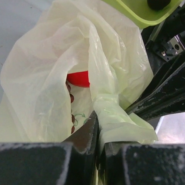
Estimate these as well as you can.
How much farther forward along the approach axis is the plastic bag at 54,77 than the fingertips? Round it.
3 centimeters
How much farther forward along the approach axis is the red fruit at 79,78 than the fingertips?
(1) 15 centimeters
(2) 7 centimeters
1
State the lateral offset of the red fruit at 79,78 with respect to the gripper tips.
(1) right 4 centimeters
(2) left 4 centimeters
2
